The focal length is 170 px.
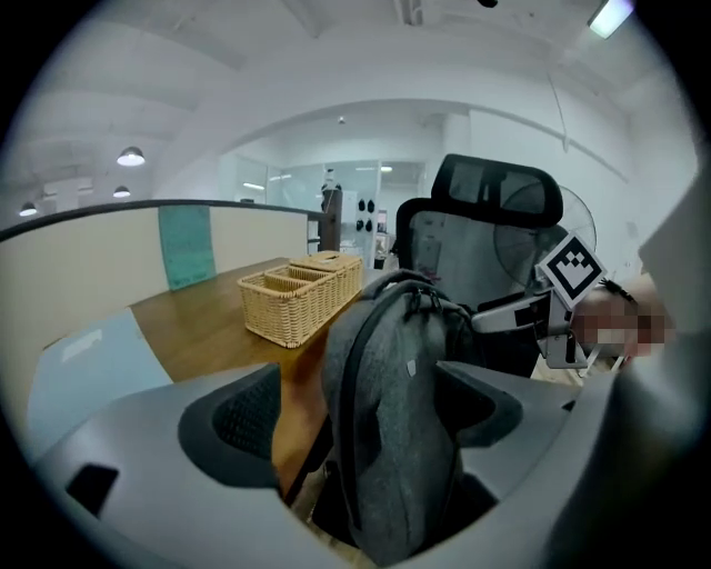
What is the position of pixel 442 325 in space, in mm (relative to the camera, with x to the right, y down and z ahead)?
(138, 70, 254)

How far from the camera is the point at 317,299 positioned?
10.62 inches

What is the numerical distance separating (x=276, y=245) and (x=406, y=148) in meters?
3.323

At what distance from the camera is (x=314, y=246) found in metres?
1.474

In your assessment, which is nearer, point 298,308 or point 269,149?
point 298,308

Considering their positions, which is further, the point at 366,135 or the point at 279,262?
the point at 366,135

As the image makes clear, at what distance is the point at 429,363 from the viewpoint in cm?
23.3

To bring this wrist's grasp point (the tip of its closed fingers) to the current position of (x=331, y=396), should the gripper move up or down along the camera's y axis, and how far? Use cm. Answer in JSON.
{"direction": "down", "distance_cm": 4.4}

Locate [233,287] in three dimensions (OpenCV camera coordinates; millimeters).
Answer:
(-371, 14, 433)

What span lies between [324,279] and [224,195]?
11.892 feet

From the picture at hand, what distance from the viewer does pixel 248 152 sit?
253.4 cm

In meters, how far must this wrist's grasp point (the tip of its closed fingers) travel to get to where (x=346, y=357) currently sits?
0.033

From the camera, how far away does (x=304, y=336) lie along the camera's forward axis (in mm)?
252

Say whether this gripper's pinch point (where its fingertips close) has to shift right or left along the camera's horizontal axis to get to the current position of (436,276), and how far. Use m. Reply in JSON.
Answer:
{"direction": "right", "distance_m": 0.204}

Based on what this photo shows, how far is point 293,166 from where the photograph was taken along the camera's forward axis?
132.92 inches

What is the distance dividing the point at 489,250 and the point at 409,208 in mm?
249

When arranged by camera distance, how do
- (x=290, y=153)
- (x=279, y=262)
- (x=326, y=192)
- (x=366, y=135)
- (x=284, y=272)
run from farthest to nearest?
1. (x=290, y=153)
2. (x=366, y=135)
3. (x=326, y=192)
4. (x=279, y=262)
5. (x=284, y=272)

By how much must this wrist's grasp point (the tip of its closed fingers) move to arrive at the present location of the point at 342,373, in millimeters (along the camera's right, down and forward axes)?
(-21, 22, 18)

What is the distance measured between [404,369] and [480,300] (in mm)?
341

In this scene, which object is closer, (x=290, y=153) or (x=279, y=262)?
(x=279, y=262)

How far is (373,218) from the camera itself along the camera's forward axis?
334.4cm

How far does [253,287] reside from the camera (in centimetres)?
22.4

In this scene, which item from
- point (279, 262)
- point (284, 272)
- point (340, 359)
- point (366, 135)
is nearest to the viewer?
point (340, 359)

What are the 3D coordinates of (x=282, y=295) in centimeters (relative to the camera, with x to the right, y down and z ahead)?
(-9.8, 1.6, 20.7)

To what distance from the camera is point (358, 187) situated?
10.613 ft

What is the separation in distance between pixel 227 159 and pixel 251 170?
0.704 m

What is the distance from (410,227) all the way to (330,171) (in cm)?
135.1
